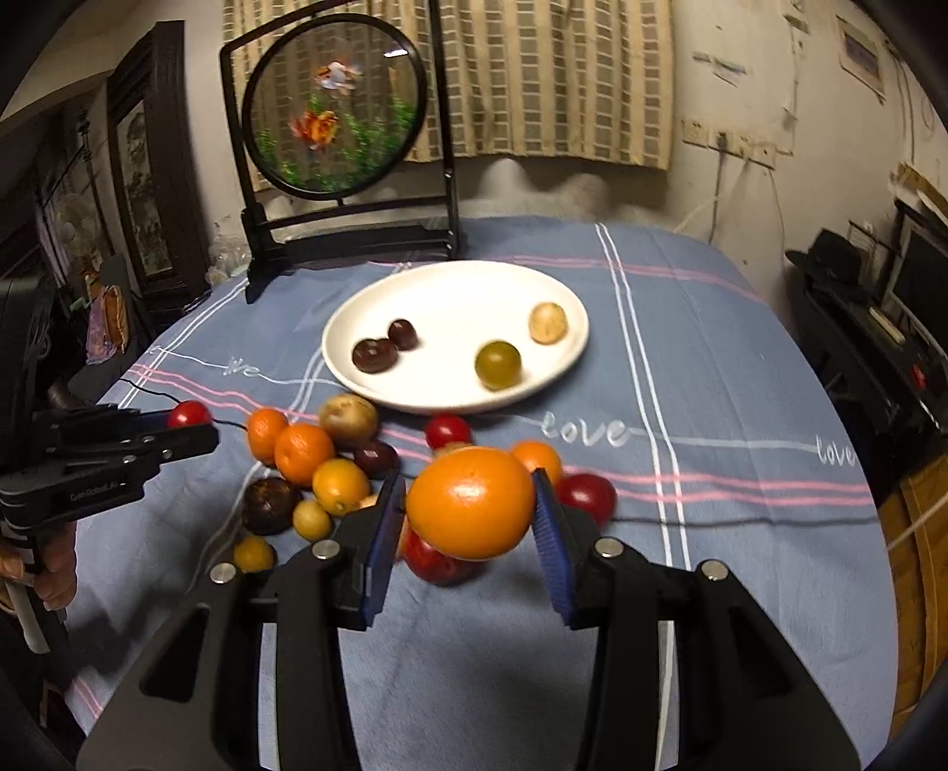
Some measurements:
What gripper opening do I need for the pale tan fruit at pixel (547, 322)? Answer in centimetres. 3.8
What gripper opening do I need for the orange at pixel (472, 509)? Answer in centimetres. 3.8
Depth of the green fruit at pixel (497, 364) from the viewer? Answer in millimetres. 279
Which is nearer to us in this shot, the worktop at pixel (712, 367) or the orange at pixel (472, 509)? orange
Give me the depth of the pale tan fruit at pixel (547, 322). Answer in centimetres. 32.5
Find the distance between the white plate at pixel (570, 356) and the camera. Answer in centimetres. 28.1
